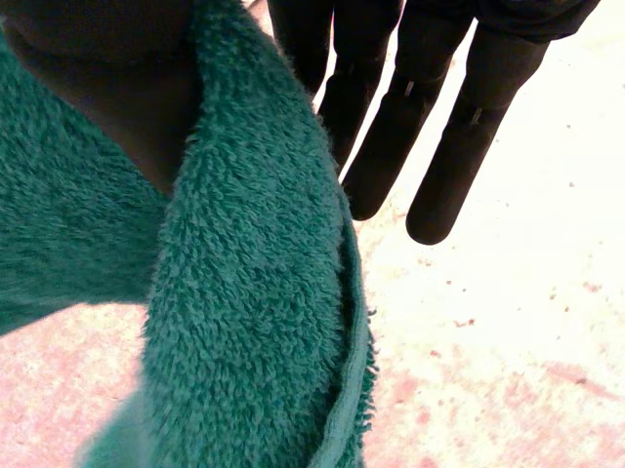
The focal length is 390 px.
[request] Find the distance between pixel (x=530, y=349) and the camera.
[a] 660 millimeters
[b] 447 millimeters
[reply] [b] 447 millimeters
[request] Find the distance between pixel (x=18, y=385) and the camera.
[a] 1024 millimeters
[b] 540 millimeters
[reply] [b] 540 millimeters
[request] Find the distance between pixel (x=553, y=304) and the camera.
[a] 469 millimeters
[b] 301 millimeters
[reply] [a] 469 millimeters
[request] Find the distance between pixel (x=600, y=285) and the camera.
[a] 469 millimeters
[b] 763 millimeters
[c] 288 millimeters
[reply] [a] 469 millimeters
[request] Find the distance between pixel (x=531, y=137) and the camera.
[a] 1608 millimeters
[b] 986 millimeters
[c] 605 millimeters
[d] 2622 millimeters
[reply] [c] 605 millimeters
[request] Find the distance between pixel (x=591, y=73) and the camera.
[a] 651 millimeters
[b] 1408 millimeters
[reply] [a] 651 millimeters
